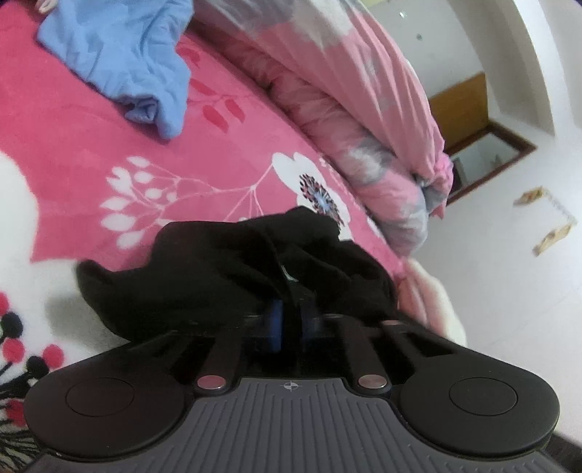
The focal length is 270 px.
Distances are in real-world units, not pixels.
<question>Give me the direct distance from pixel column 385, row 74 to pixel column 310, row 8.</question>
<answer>About 8.5 inches.</answer>
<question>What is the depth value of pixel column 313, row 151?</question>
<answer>About 24.7 inches.</answer>
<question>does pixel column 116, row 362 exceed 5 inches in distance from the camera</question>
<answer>No.</answer>
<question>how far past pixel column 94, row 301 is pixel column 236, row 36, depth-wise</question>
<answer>About 12.5 inches.</answer>
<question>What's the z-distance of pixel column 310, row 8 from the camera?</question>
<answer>About 14.3 inches.</answer>
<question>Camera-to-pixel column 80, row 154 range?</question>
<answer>About 4.8 inches.</answer>
